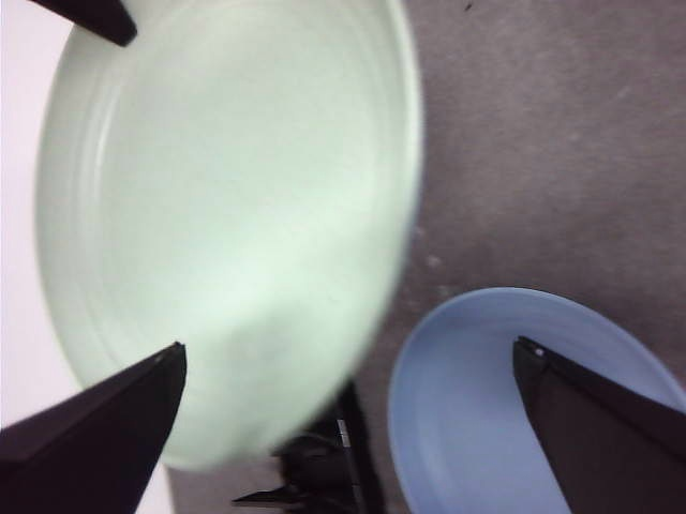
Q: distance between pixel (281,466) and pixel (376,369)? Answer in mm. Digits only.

145

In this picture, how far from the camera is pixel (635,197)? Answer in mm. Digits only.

259

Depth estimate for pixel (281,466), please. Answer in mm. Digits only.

456

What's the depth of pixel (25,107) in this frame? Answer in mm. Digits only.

742

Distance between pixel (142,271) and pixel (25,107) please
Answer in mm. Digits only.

708

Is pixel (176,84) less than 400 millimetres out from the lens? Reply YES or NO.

YES

